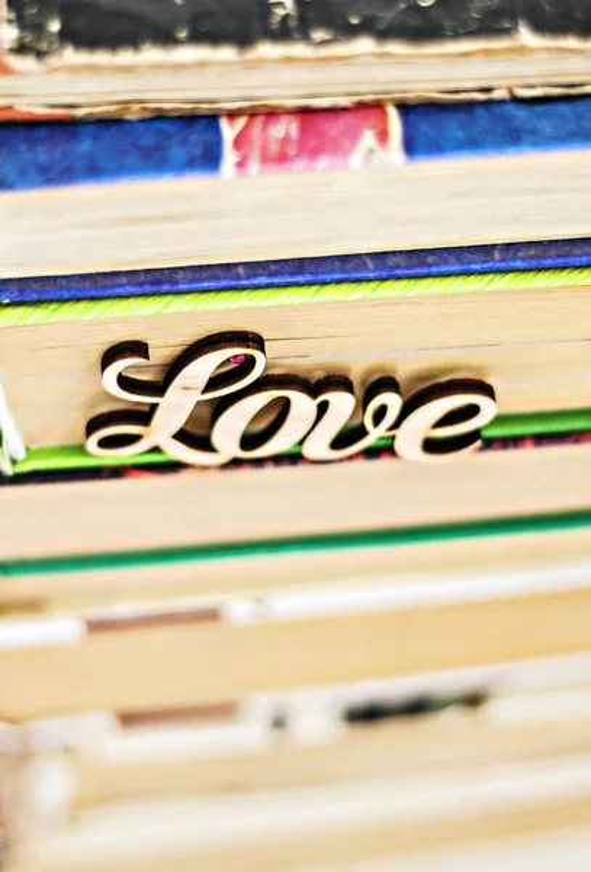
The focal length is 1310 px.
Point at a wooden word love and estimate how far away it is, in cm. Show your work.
Pixel: (289, 410)
Endpoints: (92, 419), (490, 419)
Size in pixels = 490 − 92 = 398 px
Actual size ≈ 6.4 cm
Distance = focal length × actual size ÷ size in pixels = 1310 × 6.4 ÷ 398 = 21.1 cm
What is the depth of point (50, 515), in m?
0.24
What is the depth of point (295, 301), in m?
0.19
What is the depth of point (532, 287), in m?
0.20
